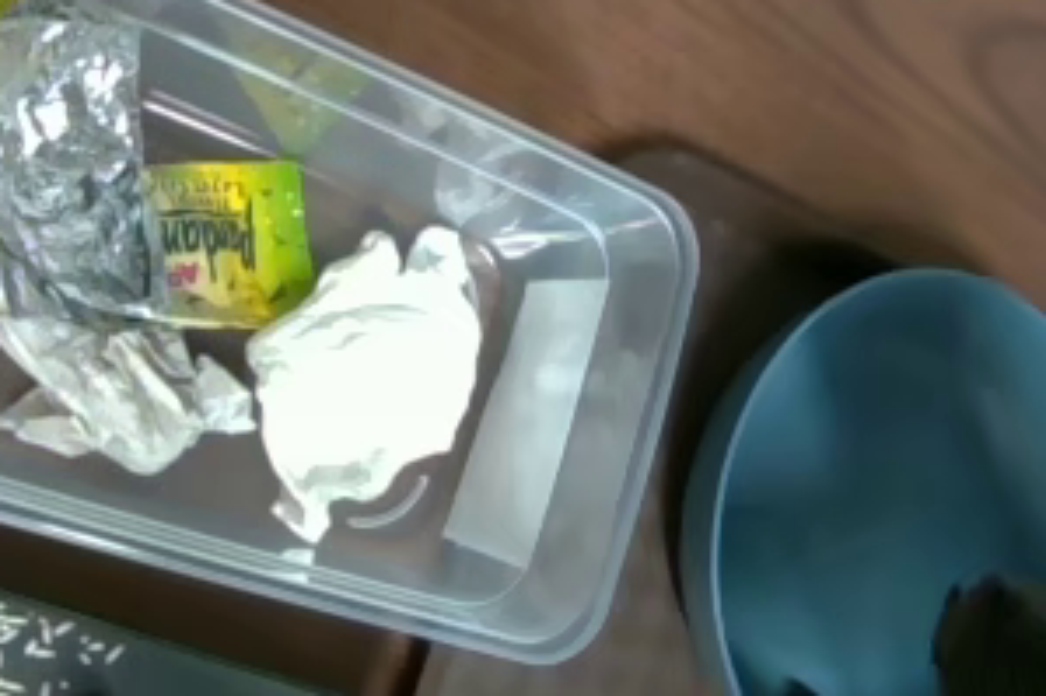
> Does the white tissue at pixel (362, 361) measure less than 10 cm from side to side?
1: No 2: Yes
2: Yes
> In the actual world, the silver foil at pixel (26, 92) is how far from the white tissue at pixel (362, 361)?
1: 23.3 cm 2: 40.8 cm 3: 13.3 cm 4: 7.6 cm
3: 13.3 cm
